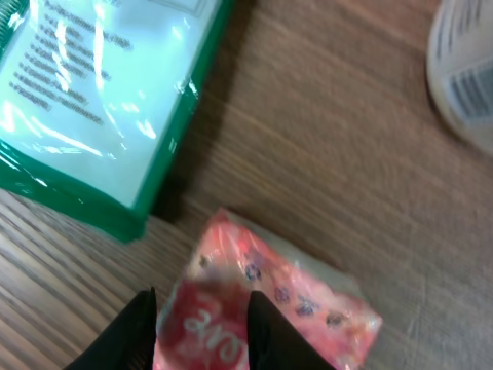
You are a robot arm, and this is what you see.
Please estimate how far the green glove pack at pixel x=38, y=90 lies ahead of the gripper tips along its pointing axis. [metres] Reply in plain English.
The gripper's remaining advance to be level with the green glove pack at pixel x=38, y=90 is 0.037 m.
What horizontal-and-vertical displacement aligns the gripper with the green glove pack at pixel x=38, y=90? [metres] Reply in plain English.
Getting the TCP in line with the green glove pack at pixel x=38, y=90 takes 0.052 m left and 0.054 m up.
